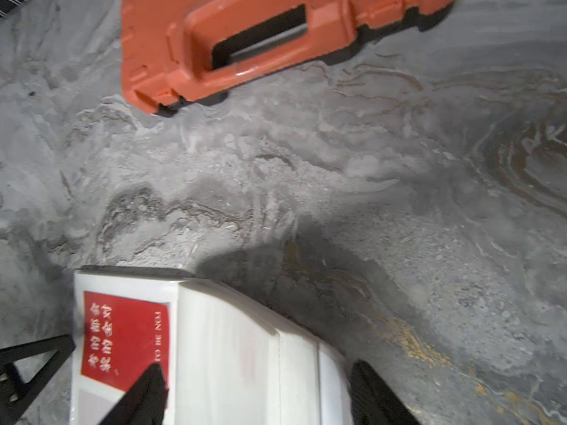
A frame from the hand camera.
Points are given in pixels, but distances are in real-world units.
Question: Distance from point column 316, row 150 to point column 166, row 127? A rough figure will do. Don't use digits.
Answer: Seventeen centimetres.

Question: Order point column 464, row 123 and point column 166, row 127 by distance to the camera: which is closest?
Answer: Point column 464, row 123.

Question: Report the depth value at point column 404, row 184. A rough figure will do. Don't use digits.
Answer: Twenty-one centimetres.

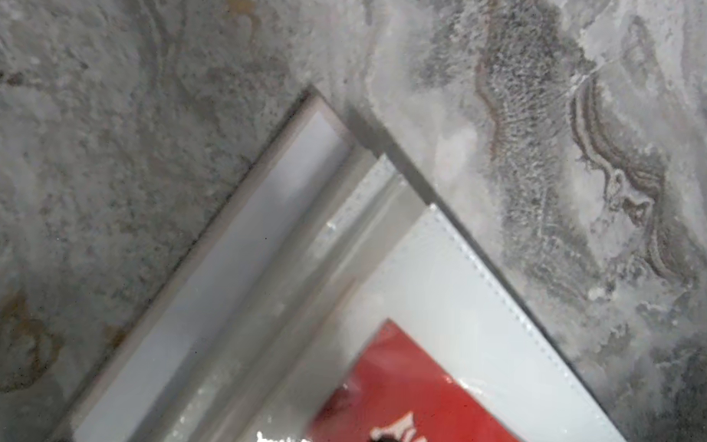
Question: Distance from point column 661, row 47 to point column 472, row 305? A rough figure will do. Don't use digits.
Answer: Eleven centimetres.

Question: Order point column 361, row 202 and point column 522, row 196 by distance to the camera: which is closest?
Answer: Point column 361, row 202.

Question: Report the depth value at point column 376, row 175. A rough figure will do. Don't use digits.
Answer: Eleven centimetres.

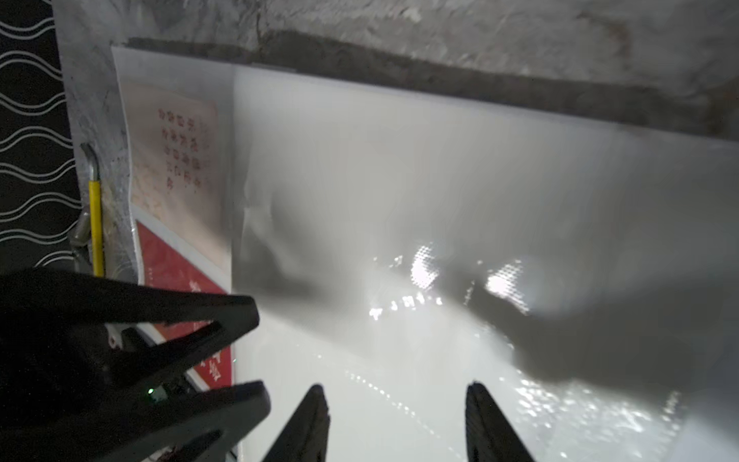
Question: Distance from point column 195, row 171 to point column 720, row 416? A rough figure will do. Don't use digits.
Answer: Twenty-six centimetres.

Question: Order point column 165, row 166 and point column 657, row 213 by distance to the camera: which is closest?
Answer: Point column 657, row 213.

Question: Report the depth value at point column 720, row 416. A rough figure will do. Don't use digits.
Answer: Nine centimetres.

